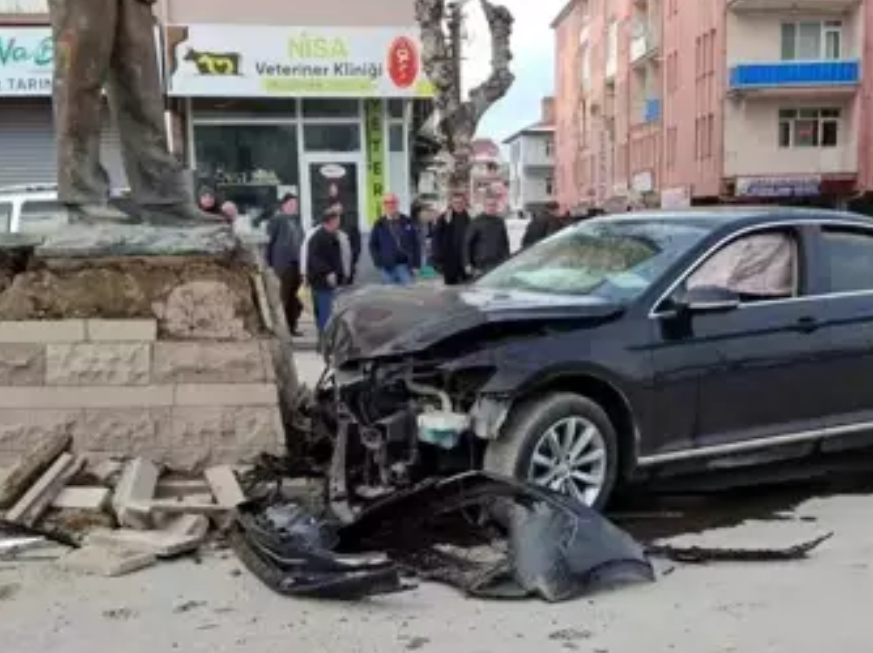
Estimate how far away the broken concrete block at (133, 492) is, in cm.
621.5
